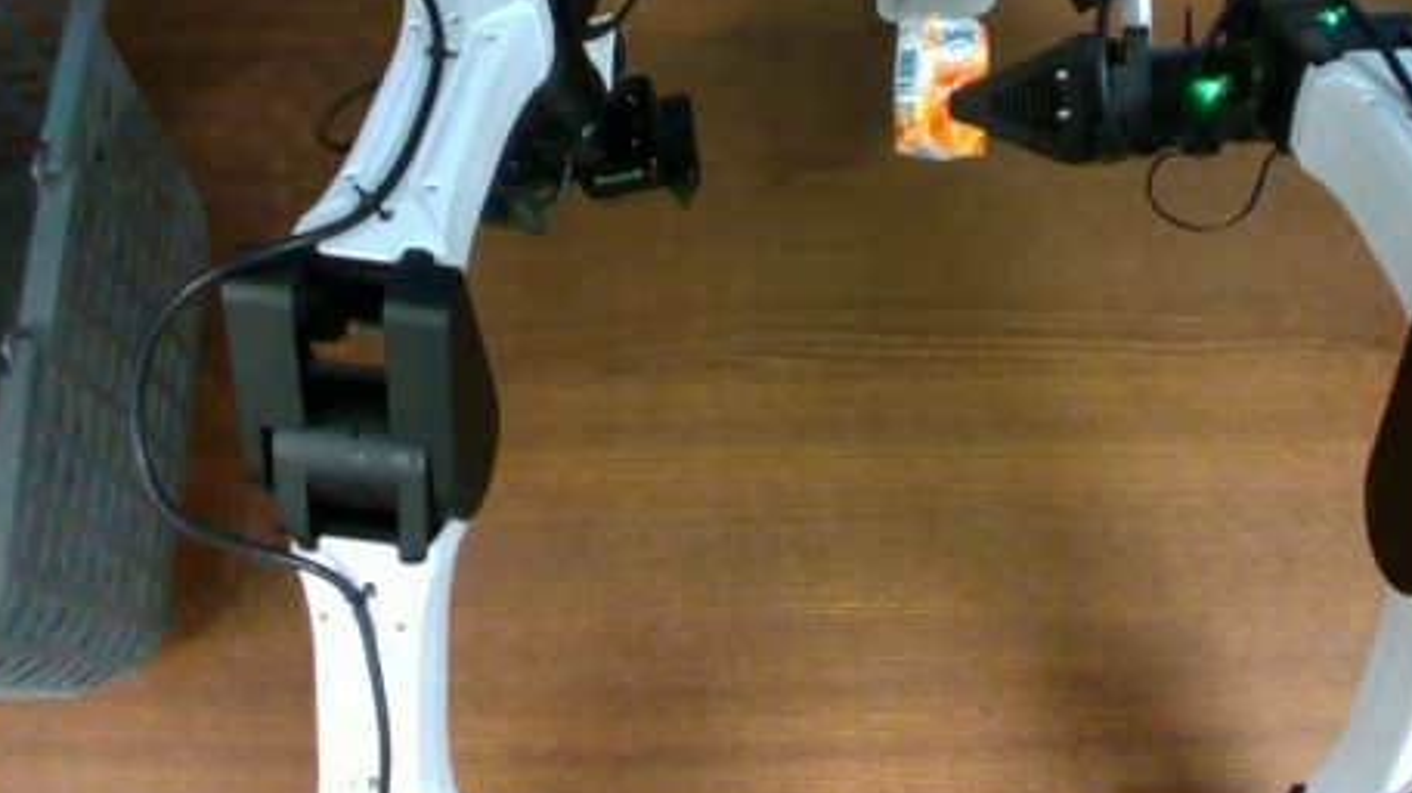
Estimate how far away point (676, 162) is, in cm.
85.8
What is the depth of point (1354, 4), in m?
0.738
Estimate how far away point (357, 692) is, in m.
0.629
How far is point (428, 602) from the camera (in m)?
0.632
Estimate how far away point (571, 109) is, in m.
0.791
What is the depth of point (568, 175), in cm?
84.1
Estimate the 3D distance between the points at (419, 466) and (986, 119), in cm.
36.7
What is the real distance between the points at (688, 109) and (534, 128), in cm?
11.8
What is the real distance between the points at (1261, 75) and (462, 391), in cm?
40.8
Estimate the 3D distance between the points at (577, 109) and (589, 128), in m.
0.021
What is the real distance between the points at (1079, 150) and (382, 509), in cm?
40.5
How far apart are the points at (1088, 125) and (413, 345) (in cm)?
38.7
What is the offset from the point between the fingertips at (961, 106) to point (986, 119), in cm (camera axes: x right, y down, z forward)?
1.3, 0.8, -0.6
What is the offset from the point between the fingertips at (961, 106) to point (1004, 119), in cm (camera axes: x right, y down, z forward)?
2.3, 0.8, -0.9
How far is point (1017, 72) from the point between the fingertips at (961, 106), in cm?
3.6
